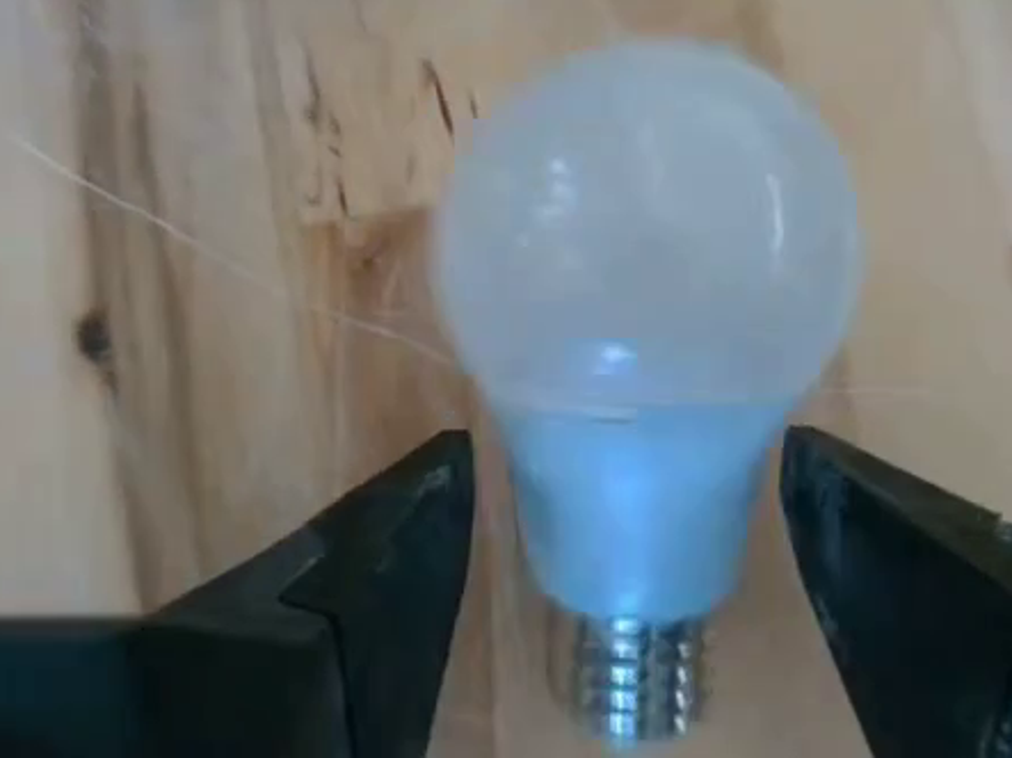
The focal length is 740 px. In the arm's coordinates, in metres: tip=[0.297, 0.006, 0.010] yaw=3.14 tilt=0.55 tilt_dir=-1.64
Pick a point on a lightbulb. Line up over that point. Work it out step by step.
Lightbulb: at (647, 236)
Where the gripper would land: (635, 474)
Gap right in the image ≈ 0.002 m
Gap up in the image ≈ 0.034 m
Image right, in the arm's axes = (cos(yaw), sin(yaw)) = (cos(3.14), sin(3.14)) = (-1.000, 0.002)
Image up, in the arm's axes = (-sin(yaw), cos(yaw)) = (-0.002, -1.000)
Move = gap right × image right + gap up × image up = 0.002 × (-1.000, 0.002) + 0.034 × (-0.002, -1.000) = (-0.002, -0.034) m
Goal = tip + move = (0.297, 0.006) + (-0.002, -0.034) = (0.295, -0.028) m
Length of the move = √((-0.002)² + (-0.034)²) = 0.034 m
Lined up to begin with (within 0.02 m)? 0.034 ≥ 0.02, so no
